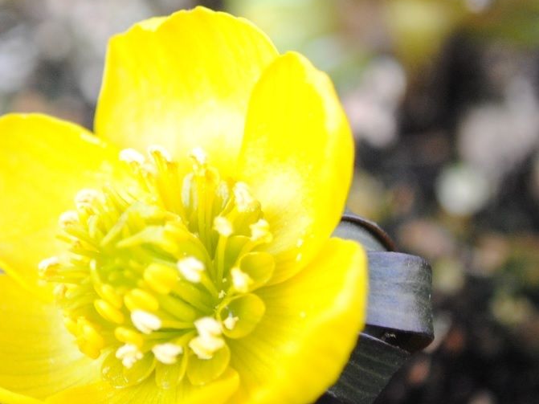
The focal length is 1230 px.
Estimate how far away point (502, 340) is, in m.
0.10
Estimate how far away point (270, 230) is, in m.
0.08
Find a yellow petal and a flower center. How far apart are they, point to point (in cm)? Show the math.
Yellow petal: at (296, 159), depth ~ 7.9 cm
Flower center: at (161, 270), depth ~ 7.8 cm
Offset in the image plane ~ 1.1 cm
Depth offset = 7.9 - 7.8 = 0.1 cm
Straight-line distance = sqrt(offset in the image plane**2 + depth offset**2) = sqrt(1.1**2 + 0.1**2) = 1.1 cm
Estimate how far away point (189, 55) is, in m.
0.08
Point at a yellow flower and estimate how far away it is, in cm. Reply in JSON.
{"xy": [165, 245], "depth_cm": 7.9}
